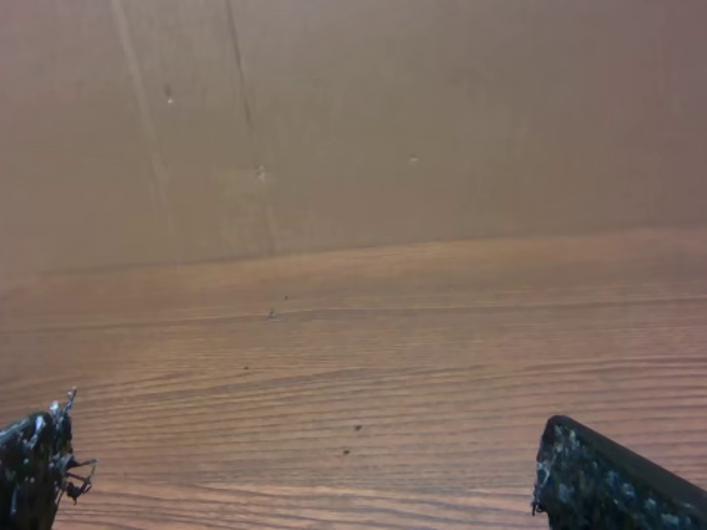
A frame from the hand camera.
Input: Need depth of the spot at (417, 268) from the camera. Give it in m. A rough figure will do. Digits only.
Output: 0.57
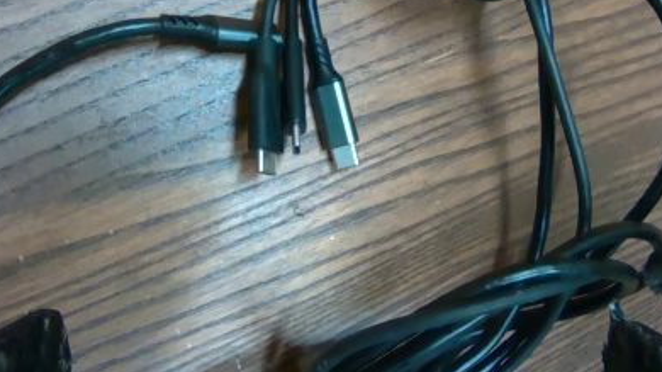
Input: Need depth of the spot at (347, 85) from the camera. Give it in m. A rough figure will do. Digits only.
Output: 0.19
